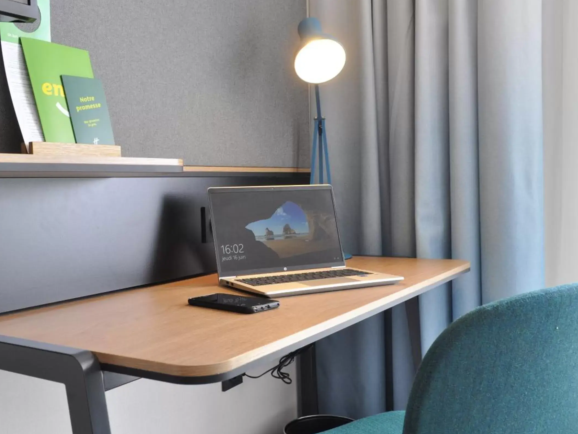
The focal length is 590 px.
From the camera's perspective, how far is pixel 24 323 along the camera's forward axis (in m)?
0.98

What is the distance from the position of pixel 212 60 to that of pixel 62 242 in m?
0.72

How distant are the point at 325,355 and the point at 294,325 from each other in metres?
1.12

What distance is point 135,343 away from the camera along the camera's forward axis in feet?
2.68

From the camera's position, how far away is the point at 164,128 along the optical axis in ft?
4.82

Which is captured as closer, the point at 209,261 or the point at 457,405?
the point at 457,405

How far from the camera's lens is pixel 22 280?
3.56 ft

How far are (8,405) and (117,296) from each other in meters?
0.29

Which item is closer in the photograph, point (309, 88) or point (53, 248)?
point (53, 248)

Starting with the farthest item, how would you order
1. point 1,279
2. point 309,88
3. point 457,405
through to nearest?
point 309,88 > point 1,279 > point 457,405

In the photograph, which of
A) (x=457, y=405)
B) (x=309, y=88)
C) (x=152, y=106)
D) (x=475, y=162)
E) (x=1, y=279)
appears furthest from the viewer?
(x=309, y=88)

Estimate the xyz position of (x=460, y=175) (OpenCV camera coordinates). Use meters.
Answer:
(0.48, -0.12, 1.70)

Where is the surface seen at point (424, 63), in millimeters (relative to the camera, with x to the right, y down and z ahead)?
(386, -439, 1745)

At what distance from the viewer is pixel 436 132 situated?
1769mm

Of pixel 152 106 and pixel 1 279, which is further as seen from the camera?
pixel 152 106

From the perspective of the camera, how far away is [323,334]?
3.08 feet

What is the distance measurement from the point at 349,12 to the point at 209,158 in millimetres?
742

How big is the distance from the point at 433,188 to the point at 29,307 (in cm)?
116

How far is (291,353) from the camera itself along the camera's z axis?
1.93 meters

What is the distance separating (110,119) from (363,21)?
0.94 m

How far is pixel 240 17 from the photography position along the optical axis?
1751 millimetres

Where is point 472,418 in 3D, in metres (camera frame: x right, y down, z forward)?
(0.22, 0.25, 0.73)

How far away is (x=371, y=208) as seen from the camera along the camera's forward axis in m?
1.86
